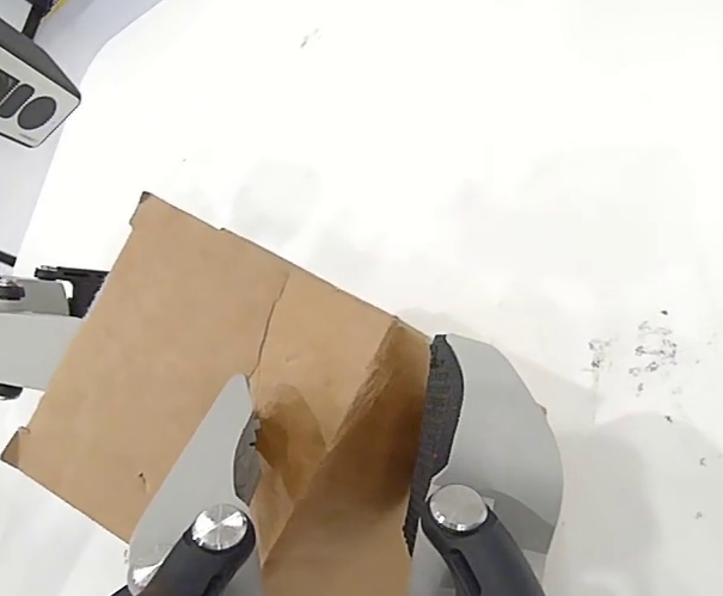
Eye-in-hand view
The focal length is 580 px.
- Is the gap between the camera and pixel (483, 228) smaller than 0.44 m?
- Yep
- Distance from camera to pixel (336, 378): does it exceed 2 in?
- Yep
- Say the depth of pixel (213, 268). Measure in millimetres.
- Approx. 135 mm
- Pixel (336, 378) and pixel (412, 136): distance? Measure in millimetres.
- Approx. 161 mm
